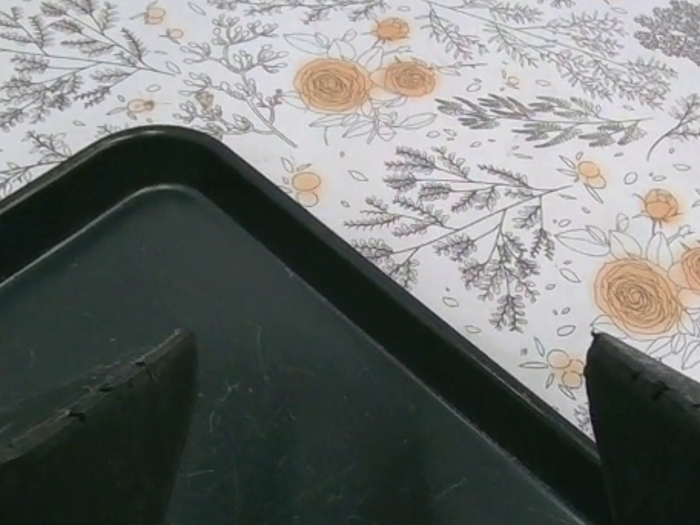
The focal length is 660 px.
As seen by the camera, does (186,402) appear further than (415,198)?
No

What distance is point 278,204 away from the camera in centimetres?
27.0

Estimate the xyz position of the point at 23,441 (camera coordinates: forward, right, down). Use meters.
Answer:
(0.087, -0.042, 0.023)

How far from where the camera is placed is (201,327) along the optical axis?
0.873 feet

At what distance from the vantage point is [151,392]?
123 millimetres

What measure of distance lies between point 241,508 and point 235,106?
0.19m

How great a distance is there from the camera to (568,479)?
0.767ft

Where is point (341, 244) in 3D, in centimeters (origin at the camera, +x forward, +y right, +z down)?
(26.1, -0.3, -0.7)

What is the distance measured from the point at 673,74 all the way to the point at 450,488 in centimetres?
27.0

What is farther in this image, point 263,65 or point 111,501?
point 263,65

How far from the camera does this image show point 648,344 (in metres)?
0.27

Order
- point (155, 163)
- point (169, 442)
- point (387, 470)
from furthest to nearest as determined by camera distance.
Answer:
point (155, 163)
point (387, 470)
point (169, 442)

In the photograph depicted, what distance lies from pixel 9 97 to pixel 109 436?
0.901 feet

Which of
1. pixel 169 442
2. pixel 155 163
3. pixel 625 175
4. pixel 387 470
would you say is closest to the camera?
pixel 169 442

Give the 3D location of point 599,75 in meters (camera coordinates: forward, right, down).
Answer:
(0.357, 0.139, -0.104)

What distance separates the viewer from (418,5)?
0.38 meters

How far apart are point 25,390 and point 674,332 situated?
26.0 centimetres

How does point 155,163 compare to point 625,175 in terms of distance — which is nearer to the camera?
point 155,163

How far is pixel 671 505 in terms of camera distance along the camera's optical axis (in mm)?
98

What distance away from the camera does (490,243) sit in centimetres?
29.4

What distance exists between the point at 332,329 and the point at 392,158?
0.313ft

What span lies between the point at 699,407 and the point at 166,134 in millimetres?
243

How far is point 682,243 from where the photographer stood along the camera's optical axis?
0.980ft
